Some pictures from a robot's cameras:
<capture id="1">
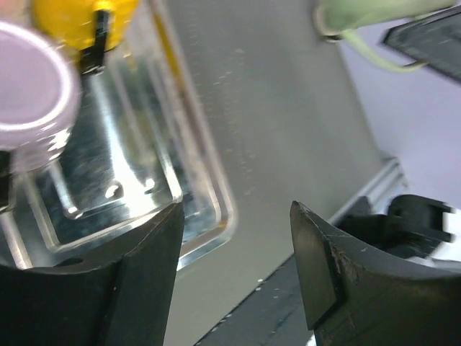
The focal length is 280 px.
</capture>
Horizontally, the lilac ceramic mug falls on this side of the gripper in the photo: left
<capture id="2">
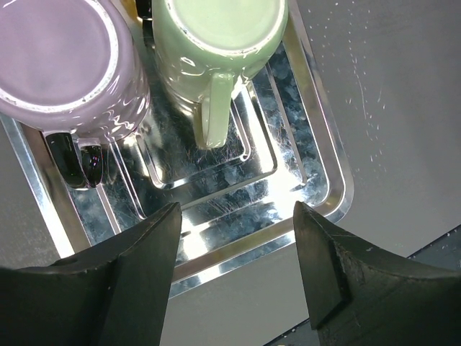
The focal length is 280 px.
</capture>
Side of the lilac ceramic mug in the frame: left.
